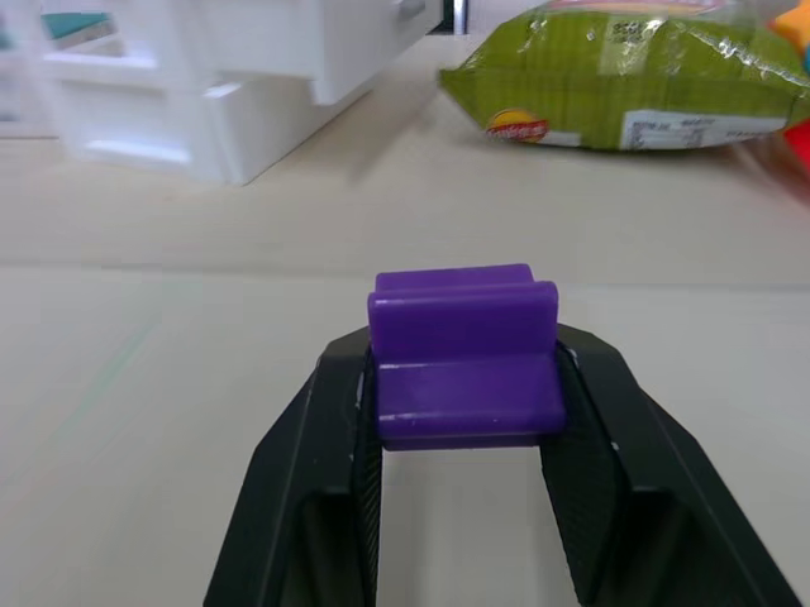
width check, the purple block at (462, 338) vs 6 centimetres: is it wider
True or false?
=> false
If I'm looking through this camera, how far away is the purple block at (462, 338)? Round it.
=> Approximately 8 centimetres.
